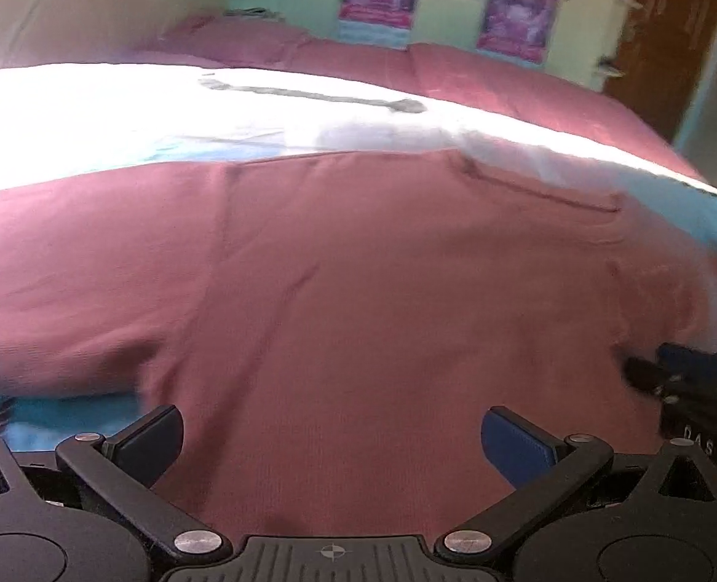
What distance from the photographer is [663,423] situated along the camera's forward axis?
0.212 metres

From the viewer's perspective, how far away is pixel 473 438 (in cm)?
18.8

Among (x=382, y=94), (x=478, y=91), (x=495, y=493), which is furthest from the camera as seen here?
(x=478, y=91)

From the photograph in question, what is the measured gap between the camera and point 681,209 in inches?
16.53

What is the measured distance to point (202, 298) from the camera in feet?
0.706

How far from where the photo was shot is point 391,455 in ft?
0.576

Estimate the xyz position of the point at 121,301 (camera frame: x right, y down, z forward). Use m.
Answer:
(-0.116, 0.005, 0.203)

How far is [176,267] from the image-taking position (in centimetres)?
22.7

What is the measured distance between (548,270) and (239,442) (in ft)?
0.725

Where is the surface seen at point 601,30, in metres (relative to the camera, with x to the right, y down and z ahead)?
(1.452, -1.548, 2.121)

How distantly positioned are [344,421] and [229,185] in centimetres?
18.0

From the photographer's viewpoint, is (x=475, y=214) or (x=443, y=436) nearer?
(x=443, y=436)

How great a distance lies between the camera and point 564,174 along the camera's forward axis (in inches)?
15.81

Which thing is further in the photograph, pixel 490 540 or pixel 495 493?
pixel 495 493

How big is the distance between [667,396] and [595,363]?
5.3 centimetres

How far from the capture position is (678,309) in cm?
28.8

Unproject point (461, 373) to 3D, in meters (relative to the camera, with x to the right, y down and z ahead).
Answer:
(0.049, 0.039, 0.212)

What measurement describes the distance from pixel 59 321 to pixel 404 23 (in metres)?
2.449

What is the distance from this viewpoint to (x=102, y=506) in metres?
0.067

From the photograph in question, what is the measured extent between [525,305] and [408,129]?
21.7 centimetres

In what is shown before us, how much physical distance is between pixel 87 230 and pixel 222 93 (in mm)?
231

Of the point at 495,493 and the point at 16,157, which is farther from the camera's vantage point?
the point at 16,157

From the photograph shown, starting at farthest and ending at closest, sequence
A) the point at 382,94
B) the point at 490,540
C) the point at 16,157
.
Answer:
the point at 382,94 → the point at 16,157 → the point at 490,540
